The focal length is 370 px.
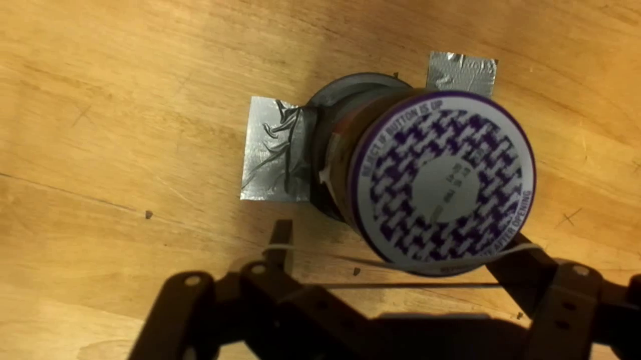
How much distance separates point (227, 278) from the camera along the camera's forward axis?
119 mm

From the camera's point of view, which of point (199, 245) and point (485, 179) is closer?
point (485, 179)

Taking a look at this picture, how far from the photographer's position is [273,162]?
0.254 metres

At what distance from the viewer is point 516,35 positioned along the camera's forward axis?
0.830 ft

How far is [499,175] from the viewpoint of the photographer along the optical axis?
127 mm

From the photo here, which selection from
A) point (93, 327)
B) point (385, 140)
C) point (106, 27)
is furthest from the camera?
point (93, 327)

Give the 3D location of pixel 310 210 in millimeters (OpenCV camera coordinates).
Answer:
(-8, 20, 264)

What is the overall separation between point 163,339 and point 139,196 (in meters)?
0.190

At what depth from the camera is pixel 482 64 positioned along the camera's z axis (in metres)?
0.254

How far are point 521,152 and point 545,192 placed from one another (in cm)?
18.3

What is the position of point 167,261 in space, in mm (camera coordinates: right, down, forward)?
(-110, 57, 261)

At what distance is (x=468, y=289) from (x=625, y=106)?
0.583 ft

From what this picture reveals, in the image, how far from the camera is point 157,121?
0.242m

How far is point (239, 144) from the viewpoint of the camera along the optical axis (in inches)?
9.85

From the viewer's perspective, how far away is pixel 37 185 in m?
0.243

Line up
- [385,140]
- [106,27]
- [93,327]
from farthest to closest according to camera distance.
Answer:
1. [93,327]
2. [106,27]
3. [385,140]

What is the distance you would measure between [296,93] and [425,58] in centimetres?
9.1

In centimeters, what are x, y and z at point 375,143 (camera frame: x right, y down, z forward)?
(1.8, -1.3, 12.0)

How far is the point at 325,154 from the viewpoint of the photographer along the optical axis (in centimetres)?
18.7

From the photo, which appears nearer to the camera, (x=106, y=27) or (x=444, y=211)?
(x=444, y=211)

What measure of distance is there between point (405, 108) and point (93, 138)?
214 mm

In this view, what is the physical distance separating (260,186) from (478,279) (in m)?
0.183
